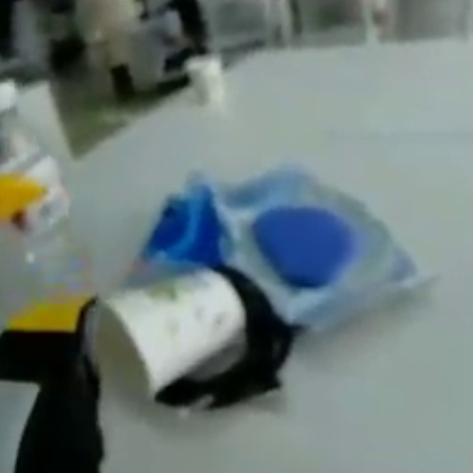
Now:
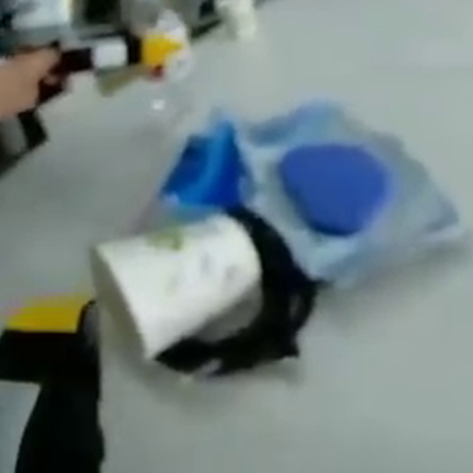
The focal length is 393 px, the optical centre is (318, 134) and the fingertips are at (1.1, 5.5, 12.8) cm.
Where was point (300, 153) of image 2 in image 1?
[273, 215]
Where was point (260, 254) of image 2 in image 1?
[244, 304]
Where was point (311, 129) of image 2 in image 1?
[282, 193]
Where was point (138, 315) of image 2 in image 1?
[145, 356]
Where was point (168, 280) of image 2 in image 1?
[169, 327]
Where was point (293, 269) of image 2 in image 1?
[273, 316]
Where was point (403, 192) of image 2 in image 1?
[367, 249]
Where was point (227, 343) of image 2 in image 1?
[216, 380]
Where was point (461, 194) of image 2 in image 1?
[419, 248]
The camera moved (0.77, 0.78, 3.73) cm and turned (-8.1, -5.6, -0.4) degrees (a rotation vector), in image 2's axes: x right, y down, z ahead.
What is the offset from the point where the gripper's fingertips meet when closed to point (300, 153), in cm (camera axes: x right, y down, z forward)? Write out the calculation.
In image 1: (273, 215)
Lens distortion: too large to triangulate
Depth ≈ 32.6 cm
Right of the camera = (x - centre x) × depth / focal length = (300 - 318) × 32.6 / 393 = -1.5 cm
Down from the camera = (y - centre y) × depth / focal length = (153 - 134) × 32.6 / 393 = 1.6 cm
From the fingertips = (right, down, depth) - fingertips = (-1.5, 1.6, 32.6) - (1.1, 5.5, 12.8) = (-2.6, -3.9, 19.8) cm
Between the fingers? no
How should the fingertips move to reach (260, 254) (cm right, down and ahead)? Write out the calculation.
In image 1: (244, 304)
Lens distortion: too large to triangulate
Depth ≈ 22.3 cm
Right of the camera ≈ -3.5 cm
Down from the camera ≈ 7.2 cm
From the fingertips = (right, down, depth) - fingertips = (-3.5, 7.2, 22.3) - (1.1, 5.5, 12.8) = (-4.6, 1.7, 9.5) cm
Between the fingers? no
